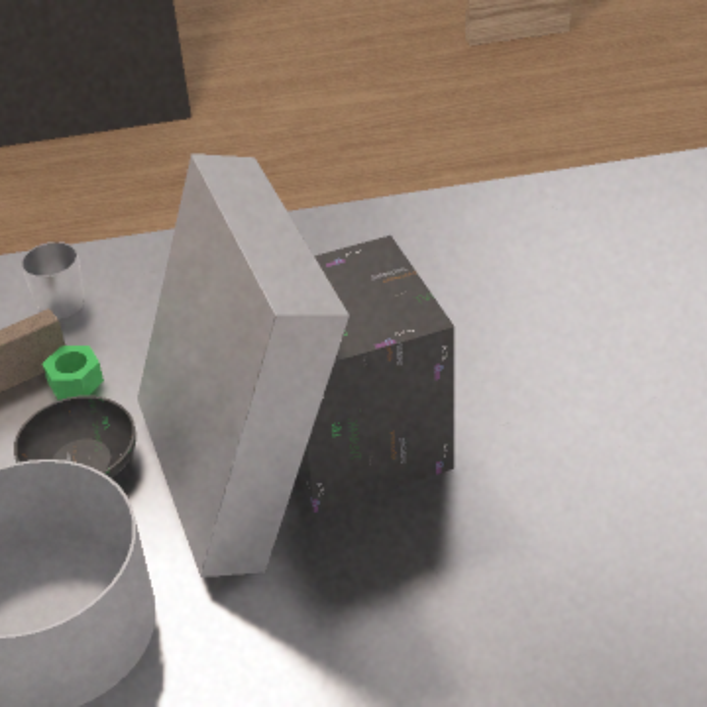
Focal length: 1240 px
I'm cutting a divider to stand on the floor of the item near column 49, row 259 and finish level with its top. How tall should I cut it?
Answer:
4.2 cm
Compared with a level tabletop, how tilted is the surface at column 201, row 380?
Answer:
70 deg
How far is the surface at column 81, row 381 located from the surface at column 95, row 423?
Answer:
3.9 cm
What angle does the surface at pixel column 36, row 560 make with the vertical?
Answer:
90 deg
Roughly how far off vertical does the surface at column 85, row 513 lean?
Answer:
0 deg
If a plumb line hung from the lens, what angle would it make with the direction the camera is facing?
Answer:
48 deg
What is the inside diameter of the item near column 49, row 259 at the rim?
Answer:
4.4 cm
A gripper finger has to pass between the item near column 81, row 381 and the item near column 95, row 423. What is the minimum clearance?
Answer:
2.4 cm
